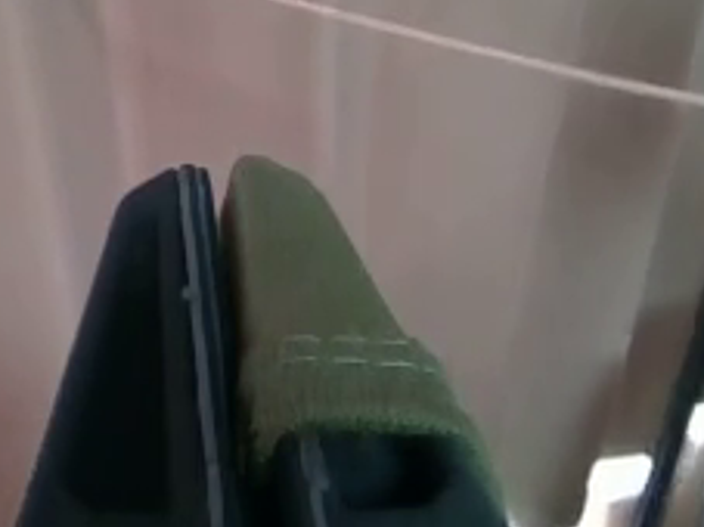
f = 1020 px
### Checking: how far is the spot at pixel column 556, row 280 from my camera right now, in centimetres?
Looks like 91 cm.

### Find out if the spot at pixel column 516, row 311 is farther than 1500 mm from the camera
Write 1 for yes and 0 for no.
0

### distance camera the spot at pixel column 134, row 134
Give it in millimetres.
Roughly 551 mm.

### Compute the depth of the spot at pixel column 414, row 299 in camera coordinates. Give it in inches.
Depth: 32 in.

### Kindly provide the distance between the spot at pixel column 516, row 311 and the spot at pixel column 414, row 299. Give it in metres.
roughly 0.12 m

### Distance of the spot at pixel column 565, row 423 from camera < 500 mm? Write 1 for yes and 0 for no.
0

